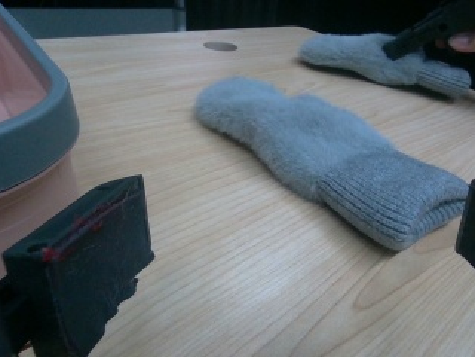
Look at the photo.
How big is the mitten seen at (328, 156) along its longest side? -> 20.8 cm
Could you estimate how far the mitten seen at (328, 156) is from the camera? -> 21.9 cm
